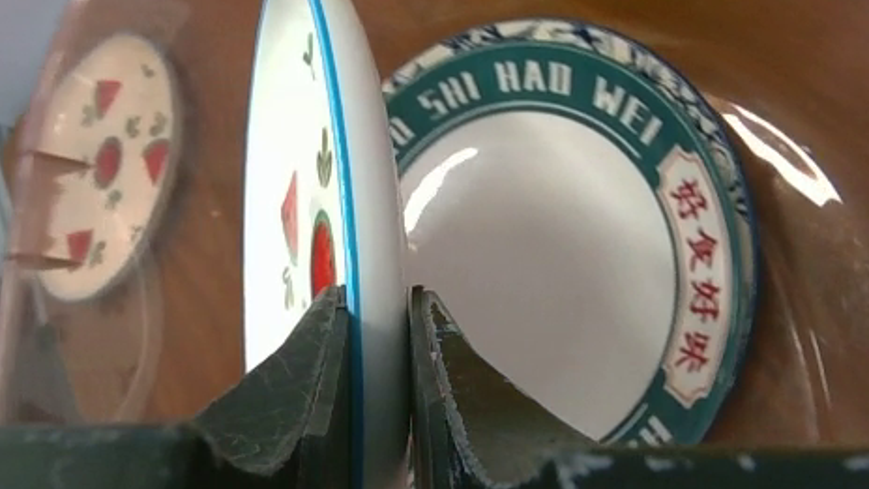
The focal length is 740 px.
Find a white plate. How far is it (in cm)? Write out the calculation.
Position in the image: (115, 118)
Edge pixels: (109, 38), (109, 287)
Span in the image = 287 - 38 = 249 px
Physical span ≈ 10.6 cm
Distance = focal length * physical span / span in the image = 740 * 10.6 / 249 = 31.5 cm
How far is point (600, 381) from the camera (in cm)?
27.2
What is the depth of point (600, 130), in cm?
28.5
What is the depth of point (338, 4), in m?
0.15
